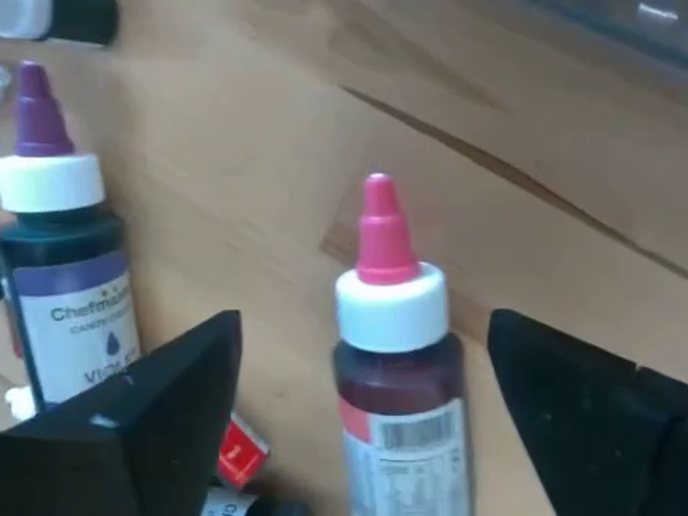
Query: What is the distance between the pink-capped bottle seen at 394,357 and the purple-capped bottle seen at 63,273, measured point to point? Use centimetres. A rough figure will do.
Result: The distance from the pink-capped bottle seen at 394,357 to the purple-capped bottle seen at 63,273 is 10 centimetres.
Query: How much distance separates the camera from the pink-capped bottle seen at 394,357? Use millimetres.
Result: The distance from the camera to the pink-capped bottle seen at 394,357 is 116 millimetres.
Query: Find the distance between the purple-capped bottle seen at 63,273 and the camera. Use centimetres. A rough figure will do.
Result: The purple-capped bottle seen at 63,273 sits 13 centimetres from the camera.
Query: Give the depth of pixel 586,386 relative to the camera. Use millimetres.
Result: From the viewpoint of this photo, pixel 586,386 is 75 millimetres away.
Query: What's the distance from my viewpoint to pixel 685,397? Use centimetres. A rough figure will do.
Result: The distance between the lens and pixel 685,397 is 7 centimetres.
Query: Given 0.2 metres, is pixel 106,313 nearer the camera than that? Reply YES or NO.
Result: YES
